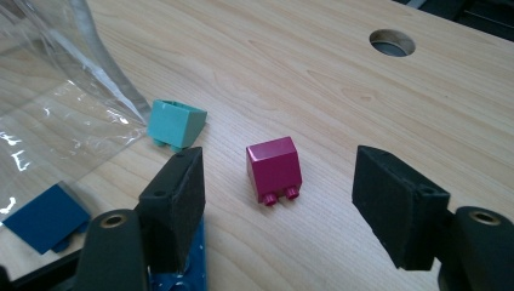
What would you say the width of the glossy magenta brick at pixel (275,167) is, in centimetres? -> about 3.3 centimetres
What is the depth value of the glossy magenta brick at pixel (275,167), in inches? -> about 6.8 inches
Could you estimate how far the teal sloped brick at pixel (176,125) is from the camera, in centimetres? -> about 19.5 centimetres
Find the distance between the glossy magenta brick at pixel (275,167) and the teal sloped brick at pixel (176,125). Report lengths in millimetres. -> about 81 millimetres
